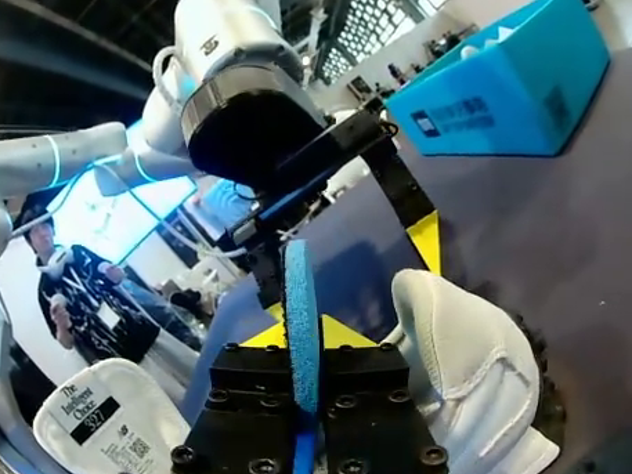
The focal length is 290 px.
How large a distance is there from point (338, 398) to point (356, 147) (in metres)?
0.138

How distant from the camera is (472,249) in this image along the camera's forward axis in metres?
0.258

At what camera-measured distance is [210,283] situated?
13.264 feet

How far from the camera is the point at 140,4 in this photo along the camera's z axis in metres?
3.190

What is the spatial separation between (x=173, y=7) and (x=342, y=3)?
15.132 feet

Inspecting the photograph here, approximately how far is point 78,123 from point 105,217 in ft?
16.016

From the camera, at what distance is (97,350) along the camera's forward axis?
104.5 centimetres

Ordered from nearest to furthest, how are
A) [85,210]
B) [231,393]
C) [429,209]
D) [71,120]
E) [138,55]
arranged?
[231,393] < [429,209] < [85,210] < [71,120] < [138,55]

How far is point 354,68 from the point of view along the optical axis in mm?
6651

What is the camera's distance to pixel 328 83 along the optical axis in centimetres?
711.6

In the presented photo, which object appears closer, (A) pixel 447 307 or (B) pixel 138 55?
(A) pixel 447 307

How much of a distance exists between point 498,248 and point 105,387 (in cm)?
30.8

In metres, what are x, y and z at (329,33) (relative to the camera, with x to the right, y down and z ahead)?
(0.412, -5.626, 6.672)

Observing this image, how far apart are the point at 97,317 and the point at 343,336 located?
4.974ft

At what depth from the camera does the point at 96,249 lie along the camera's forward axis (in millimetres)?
1476

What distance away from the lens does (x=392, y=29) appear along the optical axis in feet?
19.522

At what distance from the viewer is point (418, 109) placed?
0.444 meters

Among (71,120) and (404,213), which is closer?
(404,213)

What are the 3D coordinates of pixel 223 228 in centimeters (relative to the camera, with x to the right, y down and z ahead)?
(-104.7, -8.3, 318.3)

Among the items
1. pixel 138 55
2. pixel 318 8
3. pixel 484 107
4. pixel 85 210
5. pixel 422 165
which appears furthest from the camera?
pixel 318 8

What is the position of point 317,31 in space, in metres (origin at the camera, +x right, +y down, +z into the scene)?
(0.061, -5.693, 6.625)

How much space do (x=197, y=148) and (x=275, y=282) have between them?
0.328 ft

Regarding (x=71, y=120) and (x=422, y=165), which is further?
(x=71, y=120)
